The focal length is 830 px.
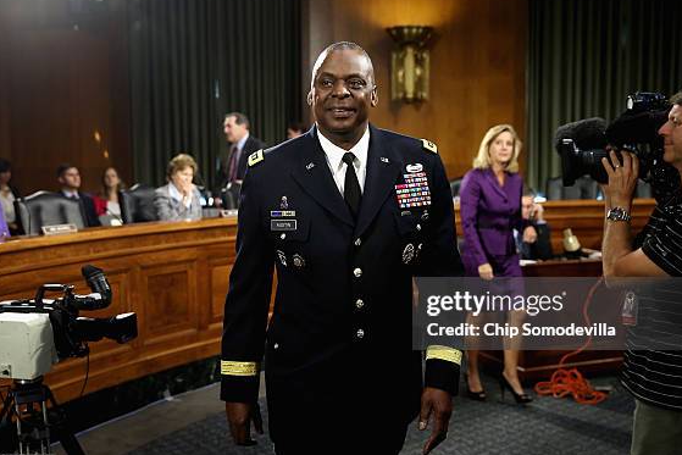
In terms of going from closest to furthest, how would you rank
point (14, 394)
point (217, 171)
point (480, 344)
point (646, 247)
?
point (646, 247) < point (14, 394) < point (480, 344) < point (217, 171)

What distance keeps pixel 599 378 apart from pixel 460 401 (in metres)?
0.91

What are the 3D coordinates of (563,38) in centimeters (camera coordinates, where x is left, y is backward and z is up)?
(-231, -864, 197)

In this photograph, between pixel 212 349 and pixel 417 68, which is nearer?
pixel 212 349

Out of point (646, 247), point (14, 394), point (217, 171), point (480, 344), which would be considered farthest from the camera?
point (217, 171)

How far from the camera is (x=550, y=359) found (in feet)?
14.6

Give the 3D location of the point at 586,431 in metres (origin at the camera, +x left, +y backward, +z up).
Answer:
(-1.10, -3.73, -0.92)

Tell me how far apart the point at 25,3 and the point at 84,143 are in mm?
1374

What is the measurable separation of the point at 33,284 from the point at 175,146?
180 inches

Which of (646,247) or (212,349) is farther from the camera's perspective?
(212,349)

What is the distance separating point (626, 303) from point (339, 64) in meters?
0.97

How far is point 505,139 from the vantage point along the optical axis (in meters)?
4.05

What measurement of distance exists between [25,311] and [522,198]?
285cm

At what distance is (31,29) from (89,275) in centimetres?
588

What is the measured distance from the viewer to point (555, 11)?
8552 millimetres

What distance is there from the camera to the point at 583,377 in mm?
4502

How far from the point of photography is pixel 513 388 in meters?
4.14

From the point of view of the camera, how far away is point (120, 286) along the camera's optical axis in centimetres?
407

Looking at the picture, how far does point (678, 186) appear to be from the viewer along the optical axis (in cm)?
200

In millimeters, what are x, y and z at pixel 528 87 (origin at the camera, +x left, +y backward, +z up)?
(-1955, -8652, 1460)

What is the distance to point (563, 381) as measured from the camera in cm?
438

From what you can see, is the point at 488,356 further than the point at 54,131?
No

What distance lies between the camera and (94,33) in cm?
789
